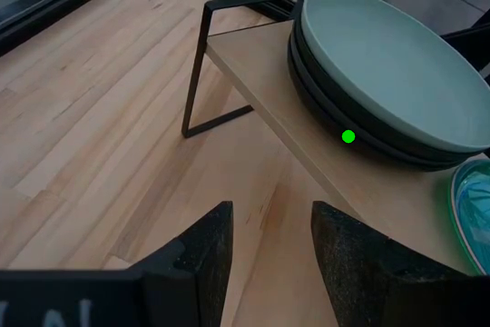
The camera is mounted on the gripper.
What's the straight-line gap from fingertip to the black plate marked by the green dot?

14.3 cm

